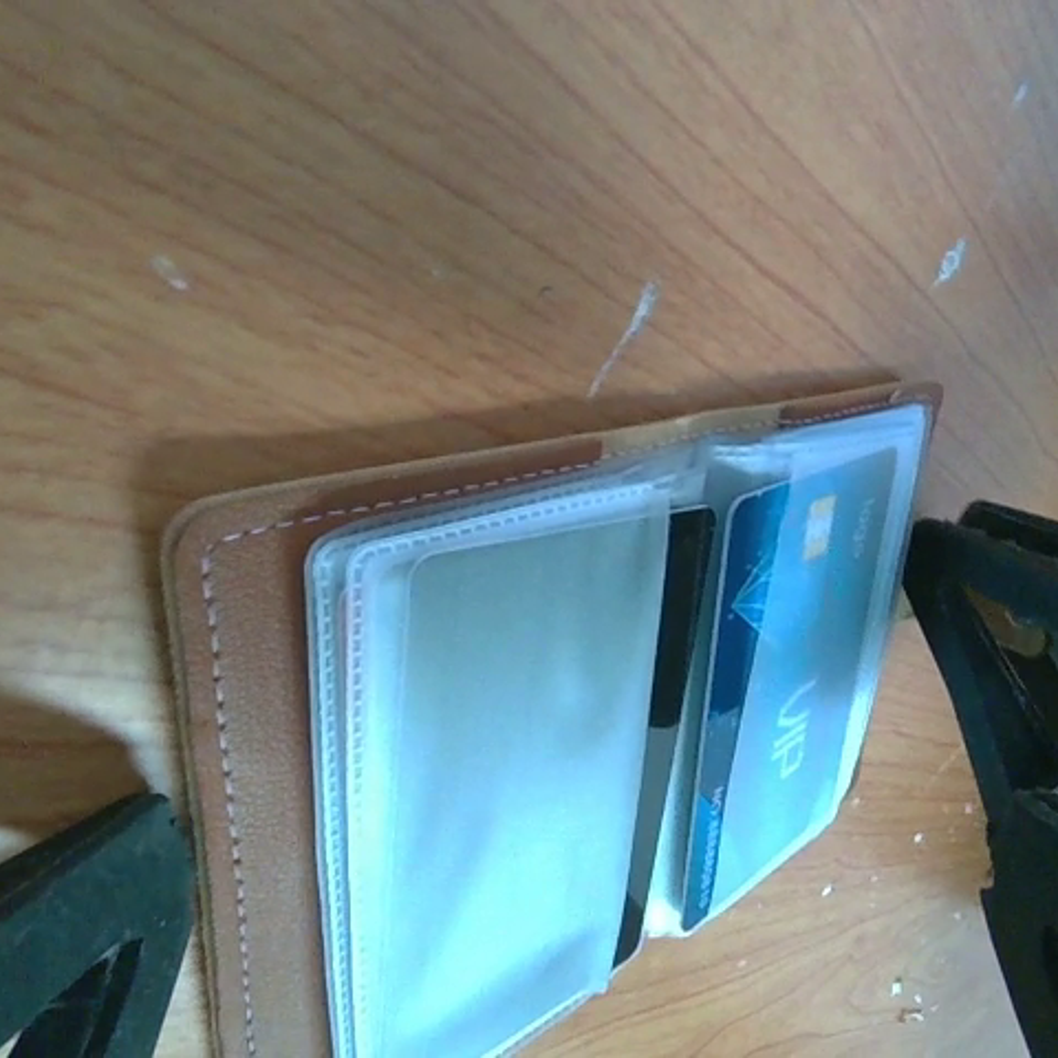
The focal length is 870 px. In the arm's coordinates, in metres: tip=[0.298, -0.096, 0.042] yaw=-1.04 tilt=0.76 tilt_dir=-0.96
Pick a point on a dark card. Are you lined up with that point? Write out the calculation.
Dark card: pixel (682, 640)
Where the gripper would land, going straight down: (446, 745)
Offset right in the picture ≈ 0.046 m
Offset up in the picture ≈ -0.002 m
Picture right, in the arm's axes = (cos(yaw), sin(yaw)) = (cos(-1.04), sin(-1.04)) = (0.506, -0.862)
Picture up, in the arm's axes = (-sin(yaw), cos(yaw)) = (0.862, 0.506)
Move = offset right × picture right + offset up × picture up = 0.046 × (0.506, -0.862) + (-0.002) × (0.862, 0.506) = (0.022, -0.041) m
New position = tip + move = (0.298, -0.096) + (0.022, -0.041) = (0.320, -0.137) m
Distance to move = √(0.022² + (-0.041)²) = 0.047 m
Lined up (within 0.02 m)? 0.047 ≥ 0.02, so no
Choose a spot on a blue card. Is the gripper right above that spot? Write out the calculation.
Blue card: pixel (787, 640)
Where the gripper would land, going straight down: (446, 745)
Offset right in the picture ≈ 0.073 m
Offset up in the picture ≈ -0.010 m, ignoring height (the point only appears above the landing spot because of the viewpoint)
Picture right, in the arm's axes = (cos(yaw), sin(yaw)) = (cos(-1.04), sin(-1.04)) = (0.506, -0.862)
Picture up, in the arm's axes = (-sin(yaw), cos(yaw)) = (0.862, 0.506)
Move = offset right × picture right + offset up × picture up = 0.073 × (0.506, -0.862) + (-0.010) × (0.862, 0.506) = (0.028, -0.068) m
New position = tip + move = (0.298, -0.096) + (0.028, -0.068) = (0.326, -0.164) m
Distance to move = √(0.028² + (-0.068)²) = 0.074 m
Lined up (within 0.02 m)? 0.074 ≥ 0.02, so no
